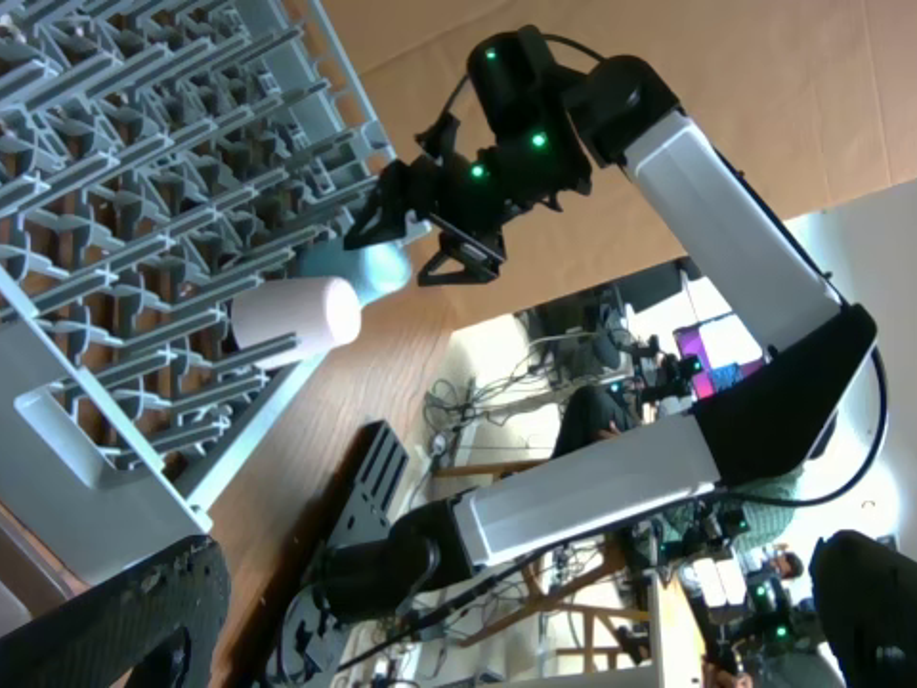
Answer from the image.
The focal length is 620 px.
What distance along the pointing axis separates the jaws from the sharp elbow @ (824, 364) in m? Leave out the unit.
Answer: 0.273
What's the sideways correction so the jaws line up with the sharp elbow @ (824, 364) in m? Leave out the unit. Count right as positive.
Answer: 0.190
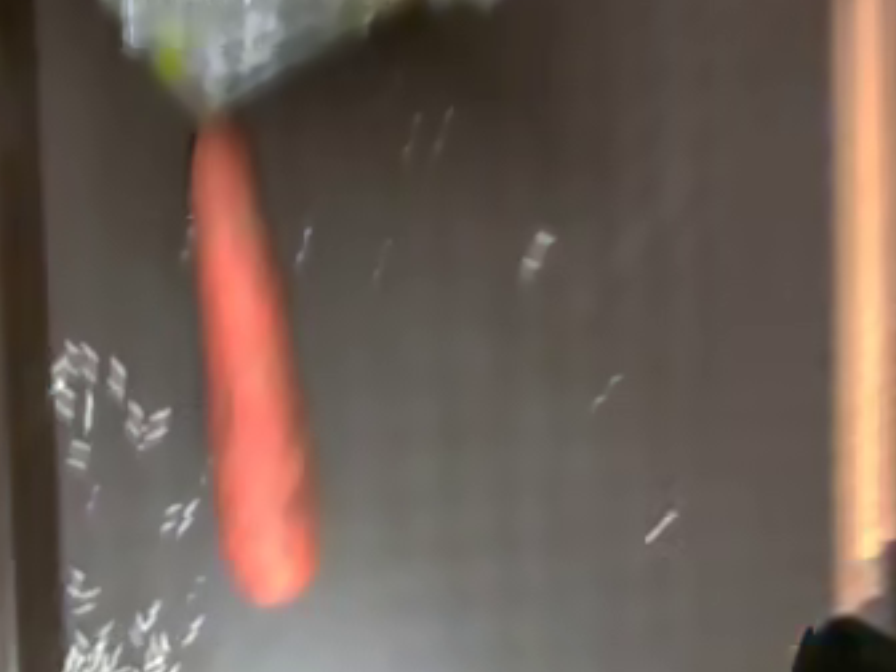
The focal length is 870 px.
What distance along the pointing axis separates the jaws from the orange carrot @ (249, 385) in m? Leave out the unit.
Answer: 0.142
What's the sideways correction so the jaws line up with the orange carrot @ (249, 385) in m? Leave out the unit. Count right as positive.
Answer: -0.040
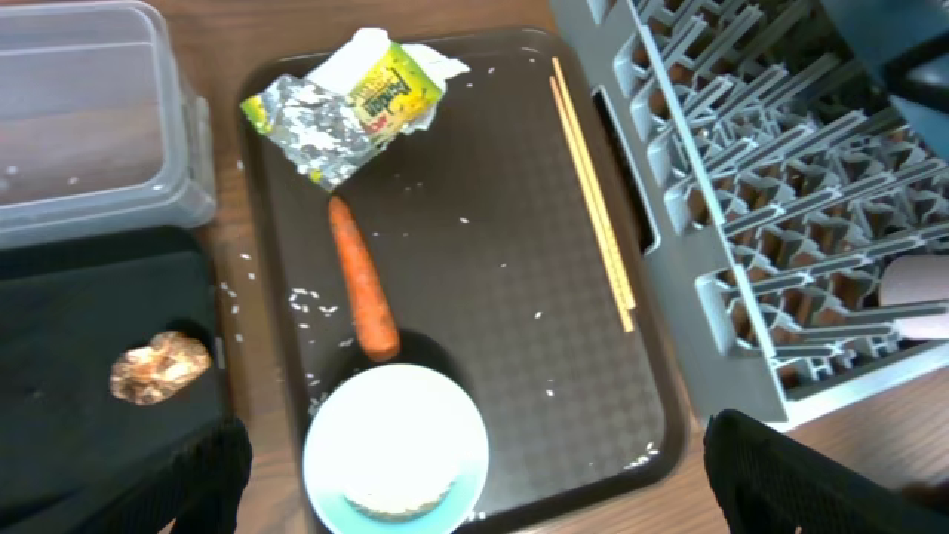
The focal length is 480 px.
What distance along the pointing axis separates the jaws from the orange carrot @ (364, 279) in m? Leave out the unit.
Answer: 0.251
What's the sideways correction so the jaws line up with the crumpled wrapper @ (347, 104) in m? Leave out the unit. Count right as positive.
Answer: -0.107
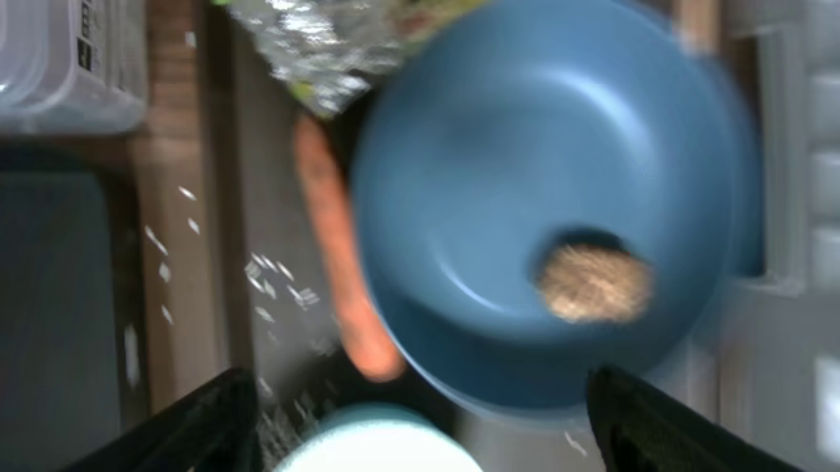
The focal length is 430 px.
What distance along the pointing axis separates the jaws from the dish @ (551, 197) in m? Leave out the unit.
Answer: 0.159
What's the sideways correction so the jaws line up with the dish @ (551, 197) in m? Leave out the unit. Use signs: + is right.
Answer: 0.074
